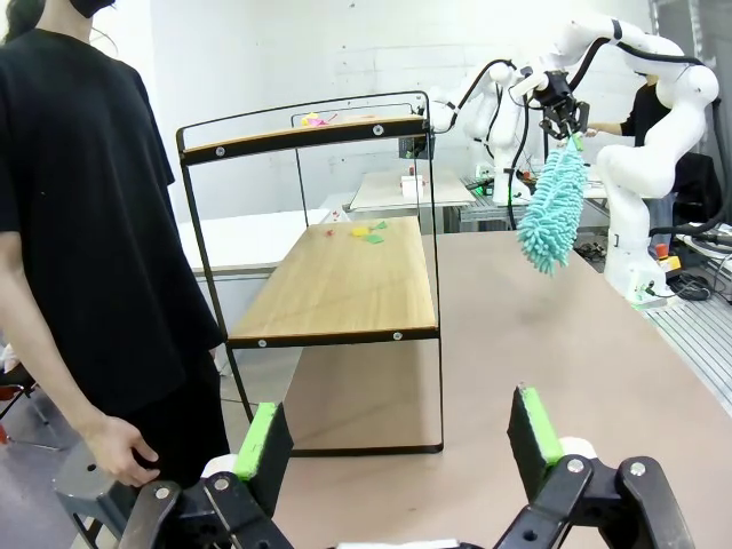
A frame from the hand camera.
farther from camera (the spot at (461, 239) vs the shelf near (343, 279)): spot at (461, 239)
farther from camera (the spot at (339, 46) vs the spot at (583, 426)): spot at (339, 46)
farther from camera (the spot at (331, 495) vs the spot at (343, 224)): spot at (343, 224)
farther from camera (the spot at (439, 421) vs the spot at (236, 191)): spot at (236, 191)
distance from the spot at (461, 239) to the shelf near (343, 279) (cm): 67.8
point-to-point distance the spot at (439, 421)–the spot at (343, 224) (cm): 38.4
